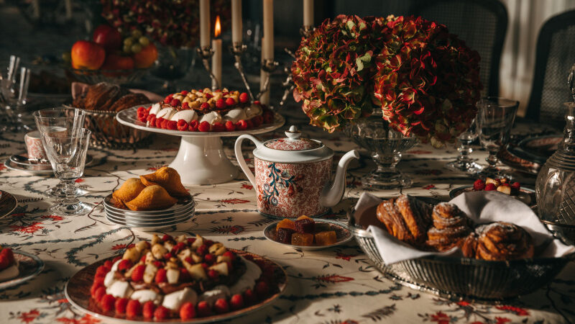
camera depth of the crystal stemware at (56, 123) (cm):
175
camera-to-small plate at (521, 196) distance (cm):
164
sensor-to-bowl of pastry at (150, 201) distance (cm):
157
direct distance the bowl of pastry at (150, 201)–the porcelain teapot at (294, 175) (cm):
26
estimated depth of the white cake stand (cm):
189
